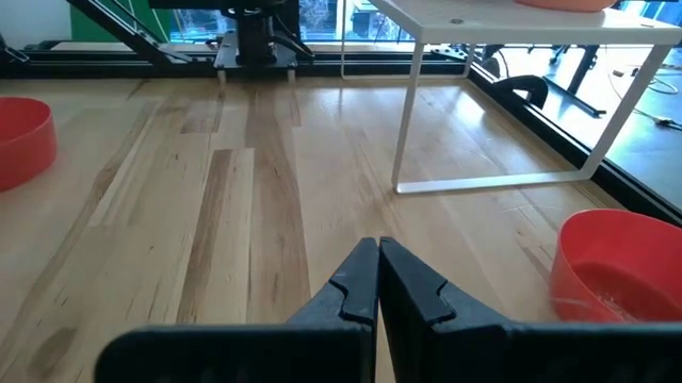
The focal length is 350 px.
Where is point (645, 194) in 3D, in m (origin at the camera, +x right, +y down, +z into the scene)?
(0.285, 0.002, 0.329)

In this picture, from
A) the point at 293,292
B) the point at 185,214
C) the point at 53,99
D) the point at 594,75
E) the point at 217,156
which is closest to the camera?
the point at 293,292

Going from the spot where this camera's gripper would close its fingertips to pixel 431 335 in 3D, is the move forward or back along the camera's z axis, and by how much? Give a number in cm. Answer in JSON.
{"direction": "back", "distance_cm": 5.0}

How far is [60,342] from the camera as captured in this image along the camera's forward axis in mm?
206

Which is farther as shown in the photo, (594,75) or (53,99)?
(594,75)

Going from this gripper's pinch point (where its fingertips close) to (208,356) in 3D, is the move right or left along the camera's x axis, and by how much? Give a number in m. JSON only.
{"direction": "left", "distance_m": 0.025}

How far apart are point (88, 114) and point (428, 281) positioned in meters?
0.505

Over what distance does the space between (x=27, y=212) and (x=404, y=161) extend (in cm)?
35.1

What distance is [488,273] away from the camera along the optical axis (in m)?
0.265

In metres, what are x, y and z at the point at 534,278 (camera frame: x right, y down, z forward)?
(0.142, 0.066, 0.263)

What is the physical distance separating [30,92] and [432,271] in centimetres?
61.8

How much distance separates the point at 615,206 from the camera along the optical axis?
0.341 m

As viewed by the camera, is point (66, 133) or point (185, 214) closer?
point (185, 214)

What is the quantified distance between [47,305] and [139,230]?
0.076 m

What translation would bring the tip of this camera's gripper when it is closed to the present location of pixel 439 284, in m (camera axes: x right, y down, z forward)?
(0.009, 0.001, -0.035)

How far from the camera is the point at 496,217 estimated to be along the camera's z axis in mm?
318

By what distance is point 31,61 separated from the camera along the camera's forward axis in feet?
1.661

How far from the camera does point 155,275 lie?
0.812 ft

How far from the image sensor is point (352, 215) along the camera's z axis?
0.310 m

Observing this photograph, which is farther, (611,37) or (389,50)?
(389,50)

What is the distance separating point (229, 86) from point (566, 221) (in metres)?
0.467

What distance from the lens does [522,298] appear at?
248 millimetres

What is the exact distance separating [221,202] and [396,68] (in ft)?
1.340

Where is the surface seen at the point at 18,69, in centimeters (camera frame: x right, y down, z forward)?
(-47.3, -17.6, 49.5)

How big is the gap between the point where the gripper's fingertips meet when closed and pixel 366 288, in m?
0.039

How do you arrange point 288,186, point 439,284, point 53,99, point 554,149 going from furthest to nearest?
point 53,99 > point 554,149 > point 288,186 > point 439,284

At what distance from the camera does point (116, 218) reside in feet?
0.952
